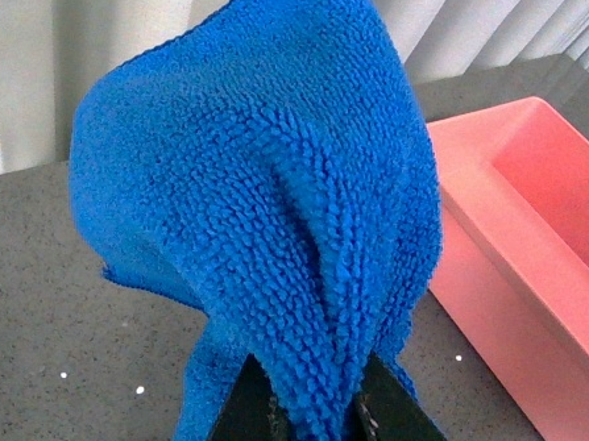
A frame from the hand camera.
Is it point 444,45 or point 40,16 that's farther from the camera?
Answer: Point 444,45
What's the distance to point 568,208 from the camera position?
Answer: 621mm
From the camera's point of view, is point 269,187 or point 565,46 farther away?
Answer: Point 565,46
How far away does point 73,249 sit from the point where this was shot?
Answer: 448mm
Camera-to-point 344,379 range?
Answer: 74mm
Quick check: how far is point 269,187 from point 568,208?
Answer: 621mm
